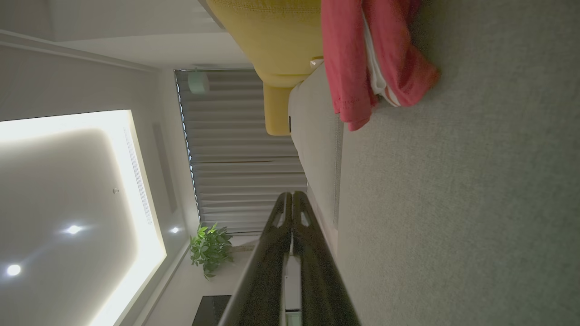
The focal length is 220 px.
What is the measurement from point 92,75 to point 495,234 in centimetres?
317.5

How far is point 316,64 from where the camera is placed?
0.870 meters

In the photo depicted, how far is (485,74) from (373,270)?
219 millimetres

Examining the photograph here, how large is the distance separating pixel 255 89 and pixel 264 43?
3155mm

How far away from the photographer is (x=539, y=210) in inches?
3.88

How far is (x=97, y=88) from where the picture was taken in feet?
7.449

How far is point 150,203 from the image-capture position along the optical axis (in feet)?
10.628

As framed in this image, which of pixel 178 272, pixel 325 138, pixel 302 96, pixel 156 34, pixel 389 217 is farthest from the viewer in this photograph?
pixel 178 272

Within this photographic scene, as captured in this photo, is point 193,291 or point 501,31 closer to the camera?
point 501,31

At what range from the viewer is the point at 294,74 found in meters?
1.491

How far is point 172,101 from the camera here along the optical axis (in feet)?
11.754

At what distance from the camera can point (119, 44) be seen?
5.905ft

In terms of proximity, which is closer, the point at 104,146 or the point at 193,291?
the point at 104,146

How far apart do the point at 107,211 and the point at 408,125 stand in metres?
3.315

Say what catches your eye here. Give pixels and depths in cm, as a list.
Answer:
- potted plant (210,249): 342.0 cm
- red garment (362,55): 16.8 cm

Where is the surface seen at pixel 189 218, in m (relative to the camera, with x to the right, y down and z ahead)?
(-1.953, 0.737, 4.304)

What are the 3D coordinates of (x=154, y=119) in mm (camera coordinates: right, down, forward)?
(-2090, -952, 3411)

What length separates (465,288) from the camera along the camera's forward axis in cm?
13.9
